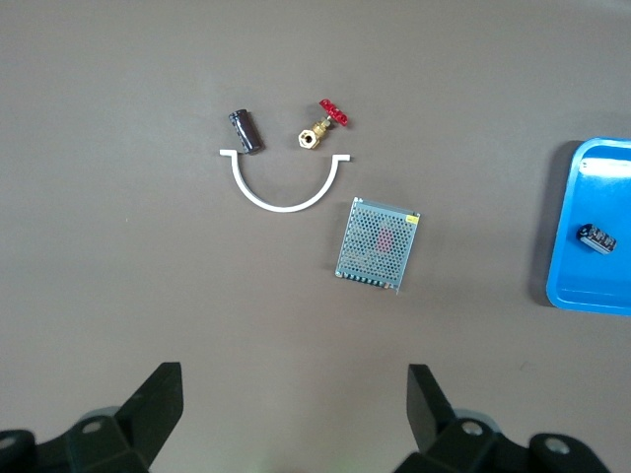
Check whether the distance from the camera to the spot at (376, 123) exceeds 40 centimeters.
Yes.
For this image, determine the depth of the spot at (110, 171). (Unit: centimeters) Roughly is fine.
I'd estimate 61 centimeters.
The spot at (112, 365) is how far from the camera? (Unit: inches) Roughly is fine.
Depth: 26 inches.
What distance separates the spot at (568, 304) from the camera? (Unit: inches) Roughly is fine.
Its depth is about 23 inches.
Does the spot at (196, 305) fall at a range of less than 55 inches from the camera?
Yes.
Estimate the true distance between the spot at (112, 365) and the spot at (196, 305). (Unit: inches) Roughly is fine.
~8 inches
